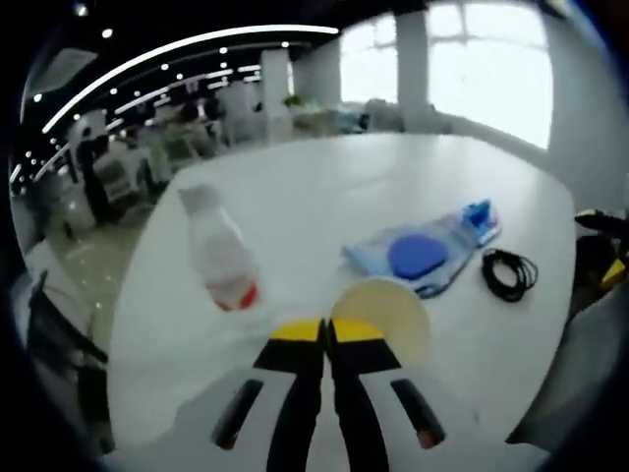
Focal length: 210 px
Is it the case that the bottle at (x=223, y=262) is closer to the camera than pixel (x=199, y=168)?
A: No
B: Yes

B

Farther one, the paper cup at (x=384, y=313) or pixel (x=200, y=176)?
A: pixel (x=200, y=176)
B: the paper cup at (x=384, y=313)

A

what depth is pixel (x=355, y=371) at
A: 3.7 inches
B: 2.5 inches
C: 1.2 inches
D: 1.7 inches

B

How much more distant than pixel (x=306, y=249) is pixel (x=389, y=82)?
A: 66.2 inches
B: 95.9 inches
C: 201.2 inches
D: 138.9 inches

B

I'd like to know the distance between pixel (x=355, y=371) and the bottle at (x=223, y=262).
A: 7.8 inches
B: 4.6 inches

B

